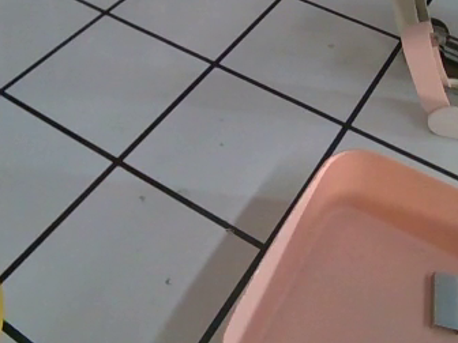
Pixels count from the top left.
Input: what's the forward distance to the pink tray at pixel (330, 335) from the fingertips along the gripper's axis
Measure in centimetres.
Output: 10.4 cm.
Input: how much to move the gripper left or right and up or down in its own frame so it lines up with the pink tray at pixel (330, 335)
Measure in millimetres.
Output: Right: 35 mm, then down: 139 mm.
